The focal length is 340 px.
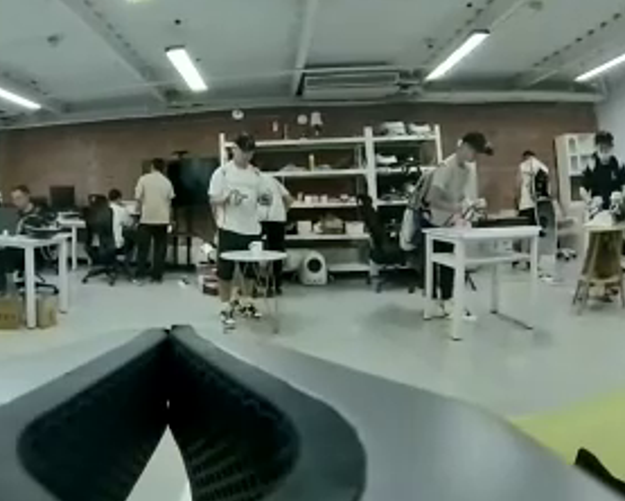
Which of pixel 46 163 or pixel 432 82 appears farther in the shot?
pixel 432 82

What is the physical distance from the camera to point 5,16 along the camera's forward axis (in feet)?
5.609

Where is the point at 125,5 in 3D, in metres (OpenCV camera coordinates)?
(-1.473, -2.100, 2.125)

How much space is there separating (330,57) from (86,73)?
125.89 inches

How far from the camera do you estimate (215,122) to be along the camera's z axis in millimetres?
4294

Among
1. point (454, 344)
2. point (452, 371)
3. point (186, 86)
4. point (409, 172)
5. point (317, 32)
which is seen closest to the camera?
point (452, 371)

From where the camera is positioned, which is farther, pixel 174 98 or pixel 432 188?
pixel 174 98

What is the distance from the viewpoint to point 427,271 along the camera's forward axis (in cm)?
312.0

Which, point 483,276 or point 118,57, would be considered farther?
point 483,276

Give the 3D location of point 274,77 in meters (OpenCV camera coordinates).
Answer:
(-0.395, -2.273, 4.242)

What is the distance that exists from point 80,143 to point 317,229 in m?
3.481

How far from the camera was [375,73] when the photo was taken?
4.255 metres

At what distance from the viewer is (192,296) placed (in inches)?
142.62

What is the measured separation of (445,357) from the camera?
2.508m

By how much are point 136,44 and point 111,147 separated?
1652 mm

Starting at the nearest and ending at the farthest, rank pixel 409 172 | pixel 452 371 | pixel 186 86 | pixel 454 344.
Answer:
pixel 452 371 → pixel 454 344 → pixel 186 86 → pixel 409 172

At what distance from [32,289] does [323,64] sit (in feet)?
14.011

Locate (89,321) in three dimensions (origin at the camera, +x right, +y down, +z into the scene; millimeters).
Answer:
(-1834, 714, 2563)

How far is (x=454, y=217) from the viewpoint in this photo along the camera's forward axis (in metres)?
3.194

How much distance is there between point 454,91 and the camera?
4822 millimetres

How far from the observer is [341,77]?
13.846 feet

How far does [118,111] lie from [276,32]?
2436 mm

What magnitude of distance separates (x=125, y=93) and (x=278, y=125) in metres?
2.181
